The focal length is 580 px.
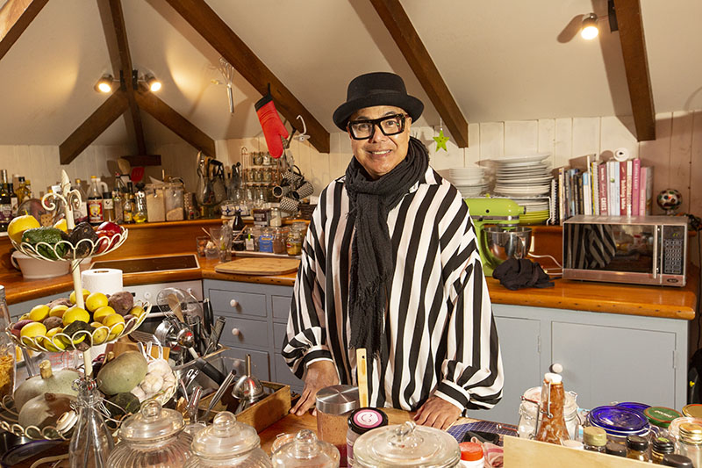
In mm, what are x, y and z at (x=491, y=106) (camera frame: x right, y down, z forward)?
(800, -723, 3291)

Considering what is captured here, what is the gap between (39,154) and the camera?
411cm

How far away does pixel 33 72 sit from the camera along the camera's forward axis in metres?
3.49

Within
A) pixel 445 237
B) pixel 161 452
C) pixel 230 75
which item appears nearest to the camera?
pixel 161 452

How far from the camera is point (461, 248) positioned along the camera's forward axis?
5.30 ft

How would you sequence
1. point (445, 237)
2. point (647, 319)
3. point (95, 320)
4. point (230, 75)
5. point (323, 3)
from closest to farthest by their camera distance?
point (95, 320), point (445, 237), point (647, 319), point (323, 3), point (230, 75)

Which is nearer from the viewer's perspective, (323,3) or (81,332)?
(81,332)

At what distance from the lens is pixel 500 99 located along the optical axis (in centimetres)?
322

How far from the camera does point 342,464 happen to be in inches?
40.8

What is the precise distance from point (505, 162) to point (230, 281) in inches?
67.4

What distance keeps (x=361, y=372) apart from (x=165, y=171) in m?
4.09

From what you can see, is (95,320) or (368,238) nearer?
(95,320)

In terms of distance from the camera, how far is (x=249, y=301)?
3367 millimetres

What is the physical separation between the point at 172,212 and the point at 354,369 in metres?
2.89

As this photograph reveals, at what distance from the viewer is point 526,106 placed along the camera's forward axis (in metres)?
3.22

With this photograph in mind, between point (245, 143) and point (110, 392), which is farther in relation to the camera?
point (245, 143)

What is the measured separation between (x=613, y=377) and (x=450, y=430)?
4.83ft

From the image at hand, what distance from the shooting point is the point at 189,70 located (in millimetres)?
3887

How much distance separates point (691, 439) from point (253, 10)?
9.83ft

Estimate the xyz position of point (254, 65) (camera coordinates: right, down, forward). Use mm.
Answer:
(-586, -1028, 3533)

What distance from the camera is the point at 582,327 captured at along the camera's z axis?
97.8 inches

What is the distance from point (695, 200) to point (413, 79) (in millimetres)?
1592

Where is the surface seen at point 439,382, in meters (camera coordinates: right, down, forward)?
(0.25, 0.42, 1.66)
